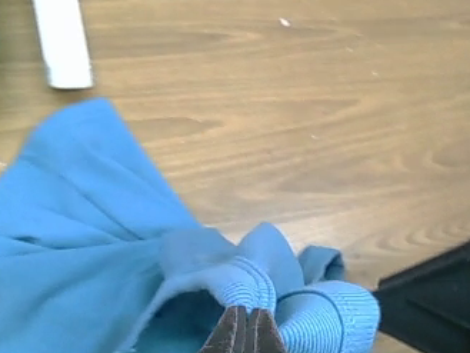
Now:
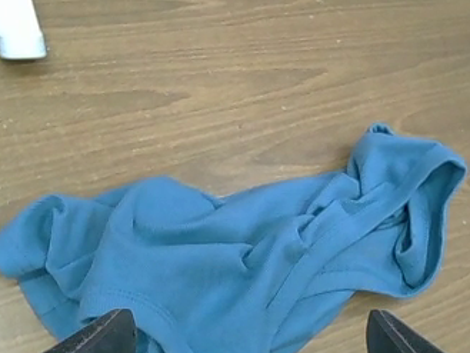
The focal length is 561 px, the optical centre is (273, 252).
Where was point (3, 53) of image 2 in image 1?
[52, 83]
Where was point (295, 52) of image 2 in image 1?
[329, 83]
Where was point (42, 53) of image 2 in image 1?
[89, 83]
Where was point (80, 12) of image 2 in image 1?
[127, 44]
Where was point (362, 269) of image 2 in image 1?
hidden
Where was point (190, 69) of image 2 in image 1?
[226, 98]
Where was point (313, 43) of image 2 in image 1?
[348, 75]
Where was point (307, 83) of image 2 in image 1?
[340, 114]
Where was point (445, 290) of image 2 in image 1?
hidden
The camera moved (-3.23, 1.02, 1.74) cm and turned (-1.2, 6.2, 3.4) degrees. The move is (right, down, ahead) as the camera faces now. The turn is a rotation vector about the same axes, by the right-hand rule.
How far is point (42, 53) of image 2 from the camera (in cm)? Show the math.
Same point in image 1: (89, 83)
Lens distortion: small
Corrected for the turn = (89, 83) rotated by (1.2, -6.2, -3.4) degrees = (7, 76)
Shift in x = 7 - 42 = -35 px
Pixels from centre = 7 - 273 = -266 px
Depth = (focal length * move right - pixels from centre * move ahead) / shift = (561 * (-3.23) - (-266) * 1.74) / (-35) = (-1812.03 - (-462.84)) / (-35) = -1349.19 / (-35) = 38.5 cm
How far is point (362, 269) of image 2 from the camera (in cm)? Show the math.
Same point in image 1: hidden, so can't triangulate
Depth ≈ 42.4 cm
